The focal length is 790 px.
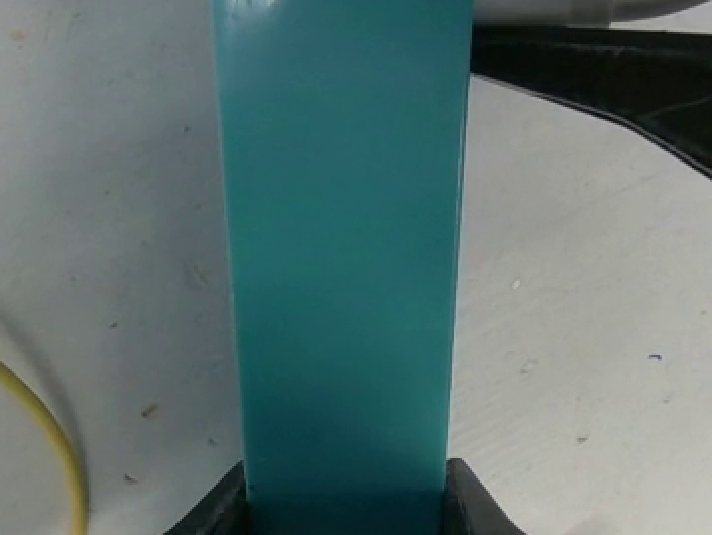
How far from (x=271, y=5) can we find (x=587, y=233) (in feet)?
0.389

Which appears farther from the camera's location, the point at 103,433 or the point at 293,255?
the point at 103,433

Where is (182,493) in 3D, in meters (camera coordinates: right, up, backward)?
(-0.037, -0.048, -0.166)

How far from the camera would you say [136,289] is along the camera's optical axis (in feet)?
0.484

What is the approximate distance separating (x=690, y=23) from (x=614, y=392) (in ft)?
0.321

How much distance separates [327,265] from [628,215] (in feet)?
0.378

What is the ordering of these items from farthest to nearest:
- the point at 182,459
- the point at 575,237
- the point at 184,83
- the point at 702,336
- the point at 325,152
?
1. the point at 702,336
2. the point at 575,237
3. the point at 182,459
4. the point at 184,83
5. the point at 325,152

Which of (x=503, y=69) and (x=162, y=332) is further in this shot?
(x=162, y=332)

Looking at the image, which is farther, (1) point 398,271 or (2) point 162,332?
(2) point 162,332

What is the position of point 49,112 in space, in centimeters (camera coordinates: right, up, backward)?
(-4.9, 2.5, -13.2)

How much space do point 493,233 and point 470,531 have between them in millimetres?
92

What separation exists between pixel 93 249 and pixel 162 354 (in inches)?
0.98

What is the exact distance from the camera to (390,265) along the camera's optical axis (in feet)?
0.351

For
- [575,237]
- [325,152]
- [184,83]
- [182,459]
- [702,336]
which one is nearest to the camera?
[325,152]

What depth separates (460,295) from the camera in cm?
18.1

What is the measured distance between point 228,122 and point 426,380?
0.147ft

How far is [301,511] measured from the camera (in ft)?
0.394

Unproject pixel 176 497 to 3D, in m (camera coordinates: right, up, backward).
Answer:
(-0.038, -0.049, -0.166)

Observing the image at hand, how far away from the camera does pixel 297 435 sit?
0.115 meters

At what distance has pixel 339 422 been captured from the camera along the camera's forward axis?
0.377 feet

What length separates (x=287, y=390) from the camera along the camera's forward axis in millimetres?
113

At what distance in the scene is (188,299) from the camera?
0.500 ft

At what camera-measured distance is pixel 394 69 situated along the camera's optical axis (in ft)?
0.323
